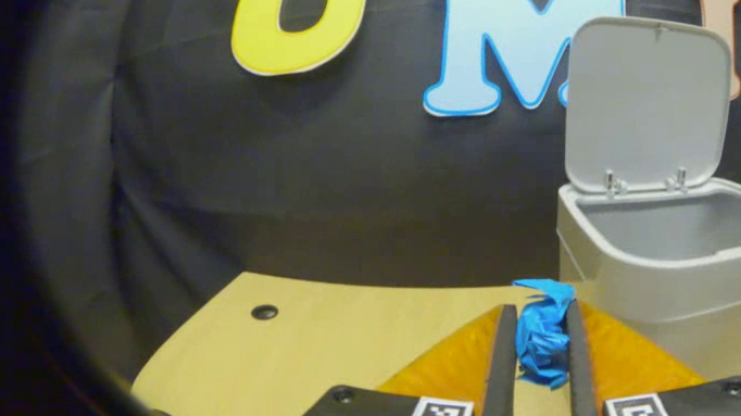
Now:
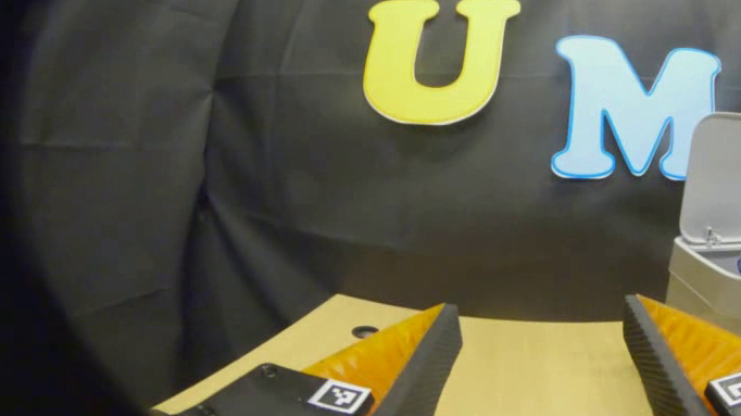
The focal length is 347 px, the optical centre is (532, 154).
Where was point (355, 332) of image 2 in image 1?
[255, 313]
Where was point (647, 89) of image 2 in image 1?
[539, 8]
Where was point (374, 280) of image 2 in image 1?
[271, 253]
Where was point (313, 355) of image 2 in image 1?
[213, 341]
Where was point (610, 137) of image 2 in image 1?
[493, 64]
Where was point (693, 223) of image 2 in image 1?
[585, 165]
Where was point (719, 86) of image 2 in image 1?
[632, 3]
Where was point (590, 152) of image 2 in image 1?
[470, 84]
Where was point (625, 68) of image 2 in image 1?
out of view
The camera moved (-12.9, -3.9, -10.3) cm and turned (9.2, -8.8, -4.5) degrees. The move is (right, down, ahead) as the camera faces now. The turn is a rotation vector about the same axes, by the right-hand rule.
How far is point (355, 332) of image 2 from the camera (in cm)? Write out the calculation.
Same point in image 1: (255, 313)
Lens distortion: too large to triangulate
Depth by eye ≈ 54.9 cm
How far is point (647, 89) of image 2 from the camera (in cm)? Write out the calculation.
Same point in image 1: (539, 8)
Lens distortion: too large to triangulate
Depth by eye ≈ 76.4 cm
